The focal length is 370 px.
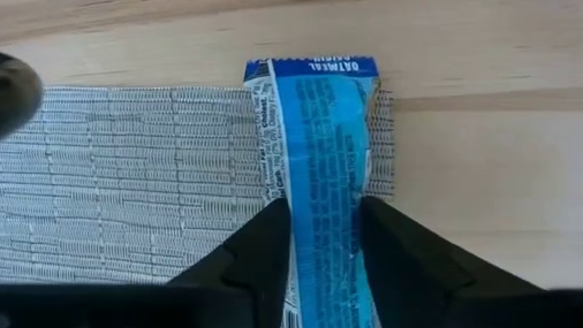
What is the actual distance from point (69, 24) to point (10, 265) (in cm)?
10.1

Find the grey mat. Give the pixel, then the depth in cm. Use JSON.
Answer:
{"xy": [96, 181], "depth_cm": 14.1}

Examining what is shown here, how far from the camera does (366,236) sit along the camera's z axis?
0.097 metres

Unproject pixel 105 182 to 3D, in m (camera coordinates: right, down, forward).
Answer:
(-0.070, 0.007, 0.140)

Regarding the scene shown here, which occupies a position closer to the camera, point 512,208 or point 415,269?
point 415,269

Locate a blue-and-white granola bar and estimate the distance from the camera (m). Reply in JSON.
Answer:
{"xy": [315, 137], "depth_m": 0.098}

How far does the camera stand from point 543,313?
0.128 ft

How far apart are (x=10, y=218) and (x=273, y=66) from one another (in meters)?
0.127

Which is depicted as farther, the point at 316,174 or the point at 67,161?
the point at 67,161

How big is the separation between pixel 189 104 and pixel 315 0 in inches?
2.16

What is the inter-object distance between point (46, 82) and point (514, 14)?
163 millimetres

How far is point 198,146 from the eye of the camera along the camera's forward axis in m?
0.132

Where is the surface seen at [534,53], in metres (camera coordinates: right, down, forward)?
(0.073, -0.033, 0.109)

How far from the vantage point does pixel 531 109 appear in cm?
11.2

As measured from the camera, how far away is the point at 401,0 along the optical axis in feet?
0.374

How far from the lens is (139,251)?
142mm

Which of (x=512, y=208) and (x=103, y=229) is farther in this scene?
(x=103, y=229)

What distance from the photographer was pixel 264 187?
12.8 cm

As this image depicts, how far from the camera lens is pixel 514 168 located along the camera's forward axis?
0.376ft
